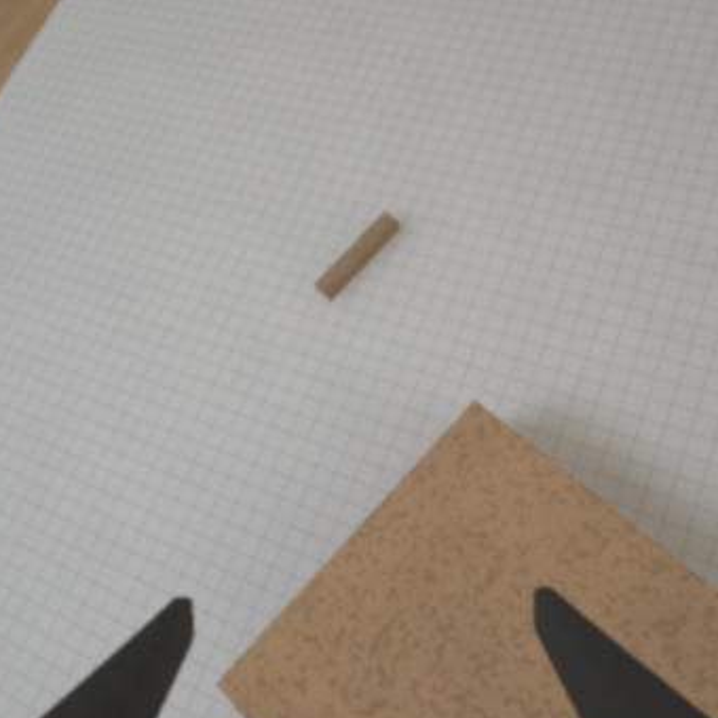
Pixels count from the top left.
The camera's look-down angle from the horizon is 63°.
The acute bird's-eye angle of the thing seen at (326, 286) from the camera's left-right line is 46°.
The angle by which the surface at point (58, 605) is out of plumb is 90°.
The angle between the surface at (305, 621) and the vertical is 90°.
